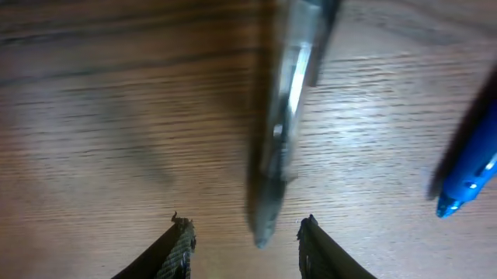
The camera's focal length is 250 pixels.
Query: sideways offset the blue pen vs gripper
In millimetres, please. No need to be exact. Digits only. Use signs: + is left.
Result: -82
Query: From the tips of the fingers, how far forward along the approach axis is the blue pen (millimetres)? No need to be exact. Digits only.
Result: 6
